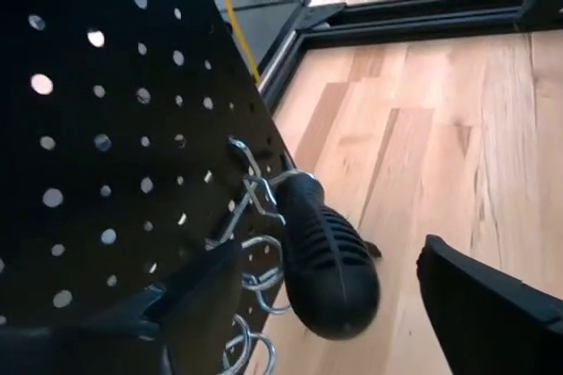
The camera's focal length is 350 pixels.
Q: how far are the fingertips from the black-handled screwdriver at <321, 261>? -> approx 1.2 cm
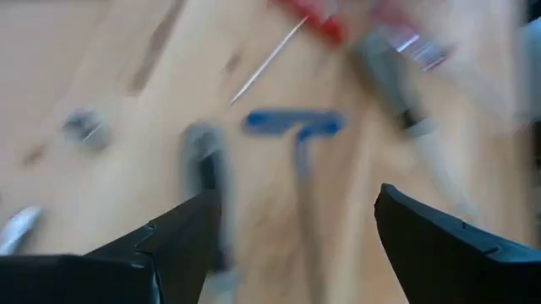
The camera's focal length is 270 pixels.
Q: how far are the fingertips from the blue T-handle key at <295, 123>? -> approx 11.5 cm
